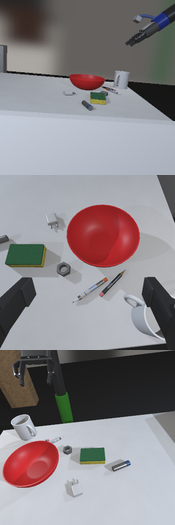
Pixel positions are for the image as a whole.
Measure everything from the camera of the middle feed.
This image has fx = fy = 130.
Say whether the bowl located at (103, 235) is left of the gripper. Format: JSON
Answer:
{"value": false}
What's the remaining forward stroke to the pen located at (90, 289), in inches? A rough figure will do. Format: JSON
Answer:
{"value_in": 7}
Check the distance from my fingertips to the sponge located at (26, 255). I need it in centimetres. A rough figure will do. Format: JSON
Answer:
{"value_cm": 31}
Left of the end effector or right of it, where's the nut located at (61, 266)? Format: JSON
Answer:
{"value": "left"}
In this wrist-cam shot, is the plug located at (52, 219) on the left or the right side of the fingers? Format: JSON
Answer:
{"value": "left"}
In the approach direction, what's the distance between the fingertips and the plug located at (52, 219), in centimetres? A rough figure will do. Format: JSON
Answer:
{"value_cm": 33}
